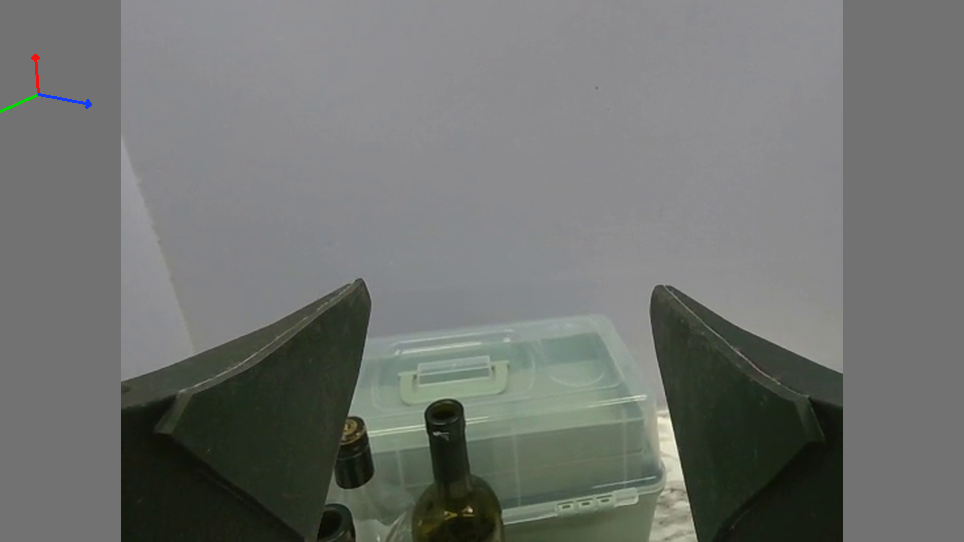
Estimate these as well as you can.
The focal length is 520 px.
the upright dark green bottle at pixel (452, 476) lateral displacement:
54mm to the left
